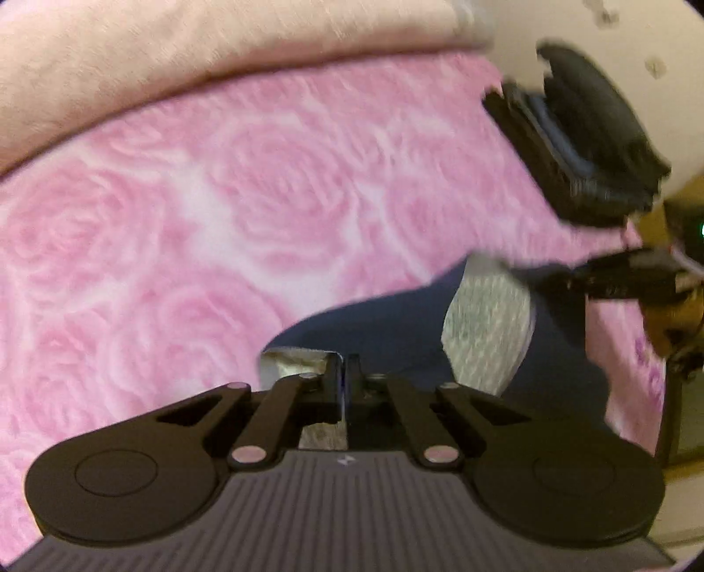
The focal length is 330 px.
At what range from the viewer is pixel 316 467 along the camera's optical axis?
0.189 feet

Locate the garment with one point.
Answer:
(383,326)

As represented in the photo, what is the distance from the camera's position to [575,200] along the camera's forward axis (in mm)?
388

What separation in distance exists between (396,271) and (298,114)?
0.177 metres

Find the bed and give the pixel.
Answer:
[198,229]

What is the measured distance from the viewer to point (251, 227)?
21.2cm

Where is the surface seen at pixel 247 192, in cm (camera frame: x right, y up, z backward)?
(-7.4, 6.6, -22.2)

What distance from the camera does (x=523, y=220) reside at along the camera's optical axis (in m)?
0.347

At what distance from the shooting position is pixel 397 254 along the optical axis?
0.816 feet

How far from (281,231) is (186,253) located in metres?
0.067

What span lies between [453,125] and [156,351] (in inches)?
16.46

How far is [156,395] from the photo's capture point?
14.7 cm

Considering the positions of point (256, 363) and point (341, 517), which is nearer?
point (341, 517)

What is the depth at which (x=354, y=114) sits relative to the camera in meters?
0.311

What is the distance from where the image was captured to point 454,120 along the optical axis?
1.287 ft

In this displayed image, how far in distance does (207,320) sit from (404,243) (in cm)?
15.9

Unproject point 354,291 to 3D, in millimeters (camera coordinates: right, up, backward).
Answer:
(3, -5, -221)

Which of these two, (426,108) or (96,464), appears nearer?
(96,464)
